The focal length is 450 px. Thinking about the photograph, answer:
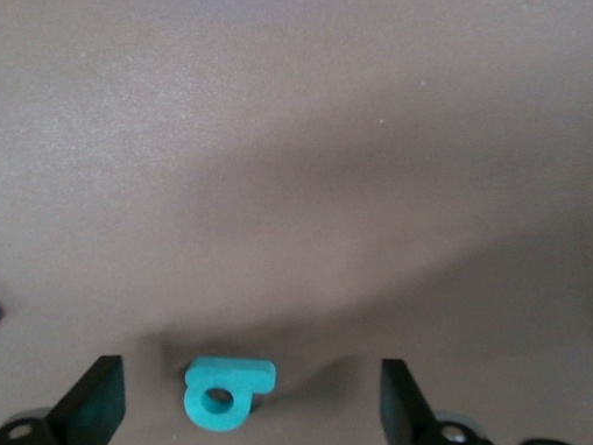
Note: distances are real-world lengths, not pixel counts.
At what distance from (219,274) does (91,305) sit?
0.050 meters

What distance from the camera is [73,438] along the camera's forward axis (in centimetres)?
11.6

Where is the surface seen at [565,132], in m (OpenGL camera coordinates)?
(0.093, 0.031, -0.155)

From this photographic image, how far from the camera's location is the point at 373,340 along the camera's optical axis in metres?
0.169

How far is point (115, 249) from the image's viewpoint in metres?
0.163

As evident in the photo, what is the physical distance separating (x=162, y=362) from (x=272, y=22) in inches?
5.09

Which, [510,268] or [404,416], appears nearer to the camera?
[404,416]

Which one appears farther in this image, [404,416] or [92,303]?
[92,303]

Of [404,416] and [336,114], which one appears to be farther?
[336,114]

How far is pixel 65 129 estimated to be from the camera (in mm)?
156

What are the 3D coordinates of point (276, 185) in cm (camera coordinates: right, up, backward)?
(-0.7, 1.3, -15.9)

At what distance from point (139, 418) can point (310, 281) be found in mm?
86

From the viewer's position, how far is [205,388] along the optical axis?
0.533 feet

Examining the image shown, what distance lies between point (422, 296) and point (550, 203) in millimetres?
56

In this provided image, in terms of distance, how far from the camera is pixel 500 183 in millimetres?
158

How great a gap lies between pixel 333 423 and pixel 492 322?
70mm

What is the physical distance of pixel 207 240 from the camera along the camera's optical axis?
16.2 cm

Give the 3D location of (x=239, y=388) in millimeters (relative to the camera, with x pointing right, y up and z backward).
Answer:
(-20, -59, -163)

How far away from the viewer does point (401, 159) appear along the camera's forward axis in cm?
15.7

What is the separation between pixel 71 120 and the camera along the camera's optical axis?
0.509 ft
